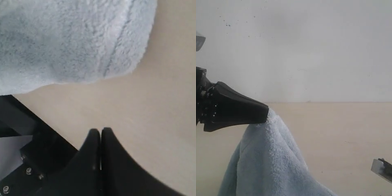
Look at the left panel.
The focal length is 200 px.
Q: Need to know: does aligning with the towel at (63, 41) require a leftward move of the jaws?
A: yep
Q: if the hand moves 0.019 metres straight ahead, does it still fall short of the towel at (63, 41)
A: yep
